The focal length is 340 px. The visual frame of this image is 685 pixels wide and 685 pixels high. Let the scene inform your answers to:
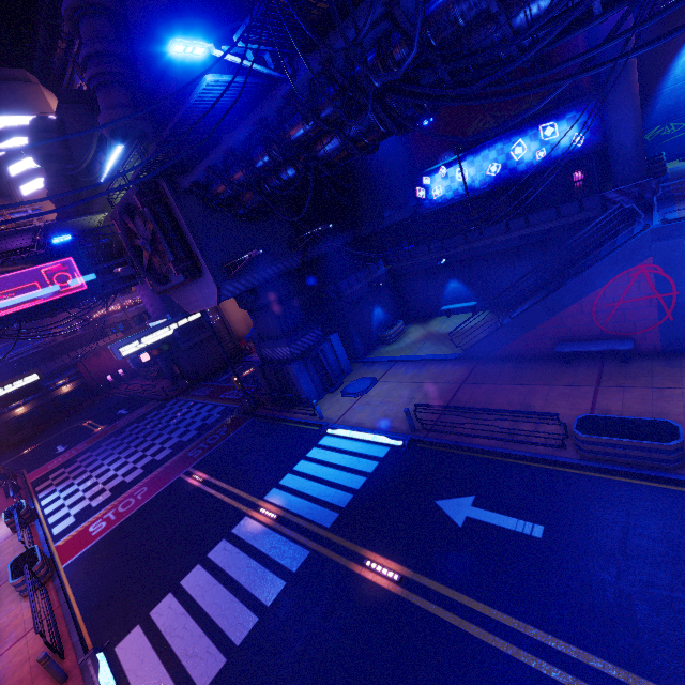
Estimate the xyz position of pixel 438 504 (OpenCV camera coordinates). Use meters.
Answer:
(2.90, 4.90, 10.35)

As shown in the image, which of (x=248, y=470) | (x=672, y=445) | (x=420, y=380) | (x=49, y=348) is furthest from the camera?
(x=49, y=348)

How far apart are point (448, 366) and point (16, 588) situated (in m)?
20.2

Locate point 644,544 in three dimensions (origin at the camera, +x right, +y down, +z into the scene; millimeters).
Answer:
(6562, 4379, 7434)

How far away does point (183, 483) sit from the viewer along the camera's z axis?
1716 centimetres

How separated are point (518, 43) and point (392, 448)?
12.6 metres

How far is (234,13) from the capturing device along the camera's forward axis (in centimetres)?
2125

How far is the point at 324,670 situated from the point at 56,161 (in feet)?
128

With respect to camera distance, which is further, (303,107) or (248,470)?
(248,470)

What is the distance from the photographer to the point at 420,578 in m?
8.54

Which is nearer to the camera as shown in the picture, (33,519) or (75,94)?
(33,519)

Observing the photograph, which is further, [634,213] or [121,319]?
[121,319]

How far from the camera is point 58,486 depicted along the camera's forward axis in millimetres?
22891

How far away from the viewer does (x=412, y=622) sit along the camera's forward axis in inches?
304

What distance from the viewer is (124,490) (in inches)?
739

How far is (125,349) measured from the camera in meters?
17.5

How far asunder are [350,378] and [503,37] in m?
16.3

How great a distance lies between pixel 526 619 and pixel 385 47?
13.1 m

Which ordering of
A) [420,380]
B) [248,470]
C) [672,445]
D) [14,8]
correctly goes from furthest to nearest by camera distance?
1. [14,8]
2. [420,380]
3. [248,470]
4. [672,445]

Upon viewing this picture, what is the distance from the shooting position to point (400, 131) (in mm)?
10531

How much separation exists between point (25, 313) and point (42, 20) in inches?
1772

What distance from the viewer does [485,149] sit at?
78.5 feet

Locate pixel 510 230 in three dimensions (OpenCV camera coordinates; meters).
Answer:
(9.61, -6.42, 19.66)
